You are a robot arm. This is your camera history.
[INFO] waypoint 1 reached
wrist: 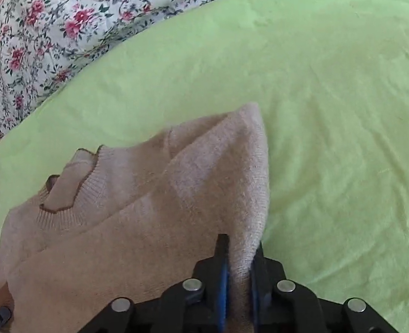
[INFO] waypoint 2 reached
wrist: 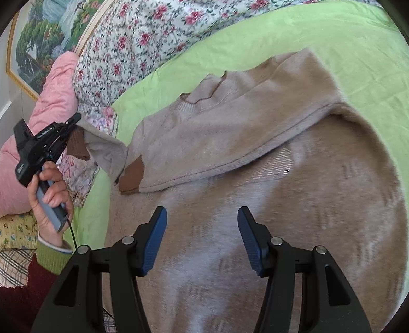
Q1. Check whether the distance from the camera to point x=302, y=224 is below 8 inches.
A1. Yes.

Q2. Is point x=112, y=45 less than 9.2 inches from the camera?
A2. No.

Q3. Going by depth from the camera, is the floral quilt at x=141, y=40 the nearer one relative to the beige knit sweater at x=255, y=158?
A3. No.

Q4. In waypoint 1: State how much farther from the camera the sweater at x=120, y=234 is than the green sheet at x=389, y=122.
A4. 2.5 inches.

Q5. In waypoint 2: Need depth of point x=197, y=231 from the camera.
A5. 7.1 inches.

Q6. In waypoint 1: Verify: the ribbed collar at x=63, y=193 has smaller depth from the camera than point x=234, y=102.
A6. No.

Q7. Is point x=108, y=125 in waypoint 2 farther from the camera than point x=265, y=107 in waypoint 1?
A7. Yes.

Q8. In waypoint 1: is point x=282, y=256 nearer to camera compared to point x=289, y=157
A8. Yes.

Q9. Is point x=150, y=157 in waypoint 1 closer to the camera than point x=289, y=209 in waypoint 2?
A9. No.

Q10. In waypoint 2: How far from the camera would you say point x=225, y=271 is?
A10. 5.4 inches.

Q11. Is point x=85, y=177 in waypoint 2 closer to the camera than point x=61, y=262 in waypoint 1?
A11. No.

